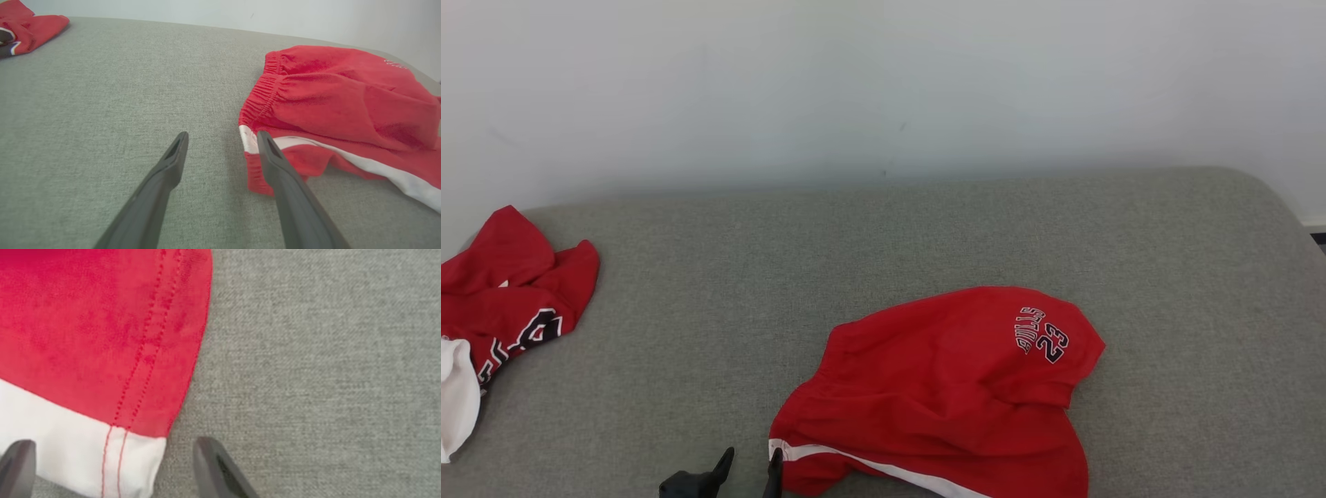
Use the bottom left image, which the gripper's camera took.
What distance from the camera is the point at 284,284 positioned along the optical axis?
14.3 cm

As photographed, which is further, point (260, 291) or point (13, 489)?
point (260, 291)

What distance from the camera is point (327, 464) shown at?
12.4cm

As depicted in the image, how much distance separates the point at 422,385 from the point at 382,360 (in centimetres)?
1.3

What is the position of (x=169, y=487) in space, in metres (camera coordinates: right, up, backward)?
(-0.016, -0.036, -0.123)

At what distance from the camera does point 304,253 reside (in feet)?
0.484

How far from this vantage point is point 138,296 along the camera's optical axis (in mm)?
131

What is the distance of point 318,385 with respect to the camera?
0.131 m

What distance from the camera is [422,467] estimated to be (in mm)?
125

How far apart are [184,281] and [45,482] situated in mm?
80

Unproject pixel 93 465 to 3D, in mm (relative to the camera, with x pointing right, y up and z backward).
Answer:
(-39, -28, -115)

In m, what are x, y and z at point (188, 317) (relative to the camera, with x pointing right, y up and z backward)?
(-0.011, 0.018, -0.133)

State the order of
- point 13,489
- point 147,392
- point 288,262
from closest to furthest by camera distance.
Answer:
point 13,489 → point 147,392 → point 288,262

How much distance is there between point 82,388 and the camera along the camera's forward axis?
0.402 feet

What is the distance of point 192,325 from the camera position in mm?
133

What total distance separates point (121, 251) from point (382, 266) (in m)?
0.085

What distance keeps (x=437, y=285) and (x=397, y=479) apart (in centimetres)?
6.3

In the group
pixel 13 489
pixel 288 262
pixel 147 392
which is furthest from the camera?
pixel 288 262

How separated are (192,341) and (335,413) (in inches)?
1.93

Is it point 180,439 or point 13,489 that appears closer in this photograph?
point 13,489

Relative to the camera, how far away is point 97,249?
5.33 inches

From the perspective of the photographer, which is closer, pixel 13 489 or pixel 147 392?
pixel 13 489

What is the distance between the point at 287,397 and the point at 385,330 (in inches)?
1.45
